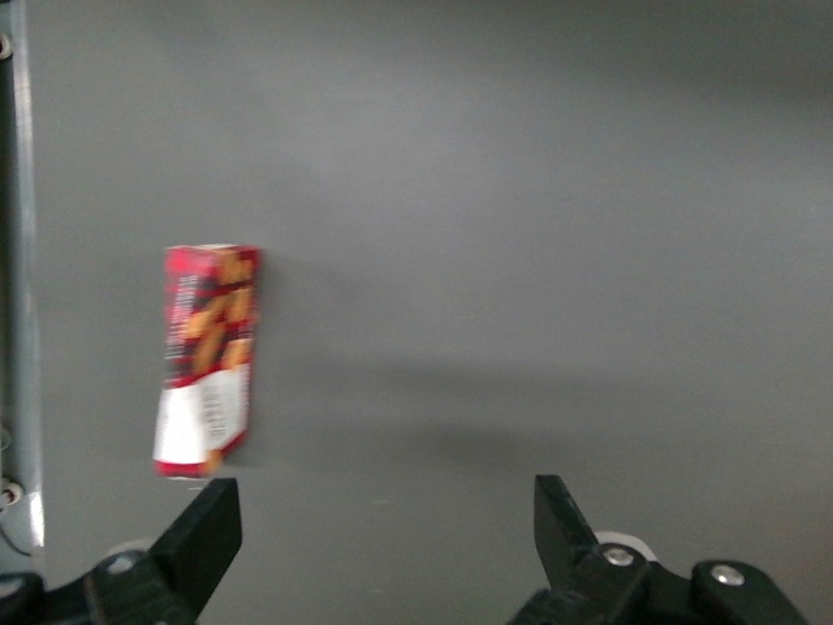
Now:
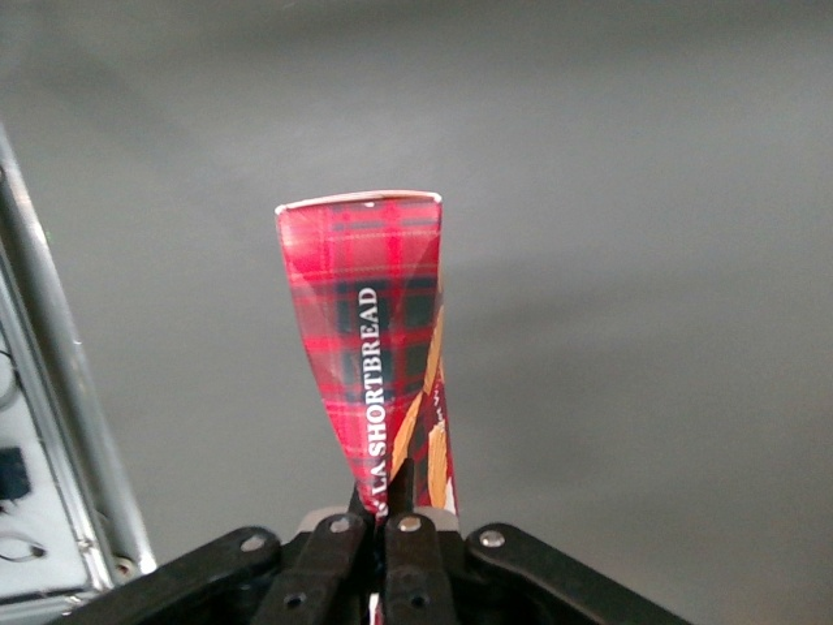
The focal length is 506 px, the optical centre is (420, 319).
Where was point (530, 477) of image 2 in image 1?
[471, 488]
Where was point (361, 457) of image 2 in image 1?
moved
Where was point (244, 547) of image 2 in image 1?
on the gripper
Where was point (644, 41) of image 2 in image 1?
[702, 78]
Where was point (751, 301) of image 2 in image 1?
[738, 366]
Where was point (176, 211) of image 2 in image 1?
[187, 105]
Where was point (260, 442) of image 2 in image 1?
hidden
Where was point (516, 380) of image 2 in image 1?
[485, 382]
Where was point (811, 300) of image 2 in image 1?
[795, 381]
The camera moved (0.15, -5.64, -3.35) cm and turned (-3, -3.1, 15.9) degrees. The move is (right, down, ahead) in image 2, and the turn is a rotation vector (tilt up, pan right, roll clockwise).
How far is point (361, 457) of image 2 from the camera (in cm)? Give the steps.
Match in image 1: it moved, so can't triangulate
Depth by eye ≈ 12.7 cm
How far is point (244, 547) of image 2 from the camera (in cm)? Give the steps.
Match in image 1: it moves with the camera, so can't triangulate
Depth by eye ≈ 10.6 cm
